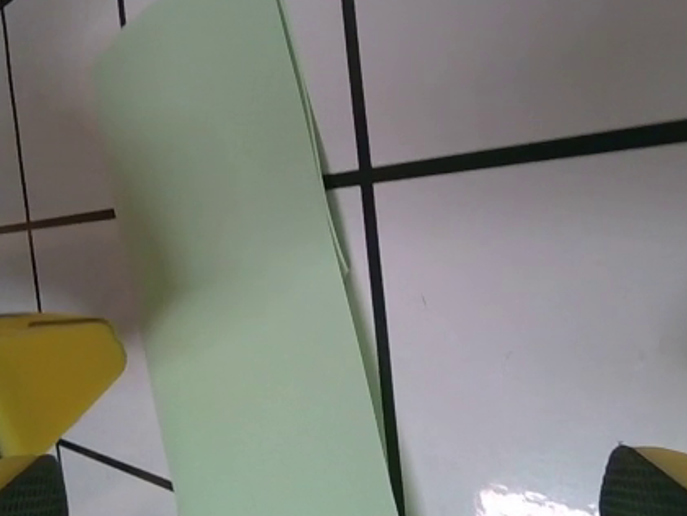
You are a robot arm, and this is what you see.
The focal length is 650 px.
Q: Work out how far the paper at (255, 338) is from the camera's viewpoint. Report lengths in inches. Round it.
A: 7 inches
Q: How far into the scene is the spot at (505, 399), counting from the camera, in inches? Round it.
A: 5 inches
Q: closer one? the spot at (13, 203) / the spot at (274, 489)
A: the spot at (274, 489)
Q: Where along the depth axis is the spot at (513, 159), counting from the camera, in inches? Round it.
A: 5 inches
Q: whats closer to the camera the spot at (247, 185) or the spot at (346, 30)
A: the spot at (346, 30)
